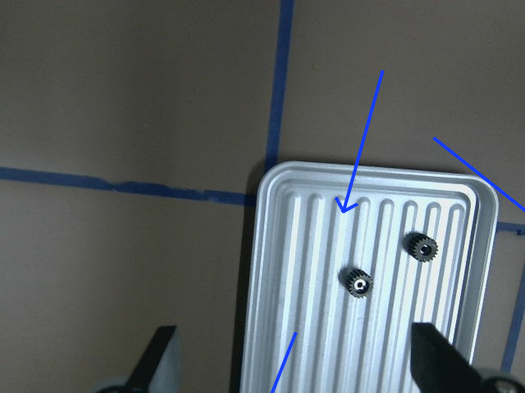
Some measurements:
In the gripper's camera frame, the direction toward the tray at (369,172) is up.
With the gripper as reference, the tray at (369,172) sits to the right.
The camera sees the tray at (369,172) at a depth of 31 cm.
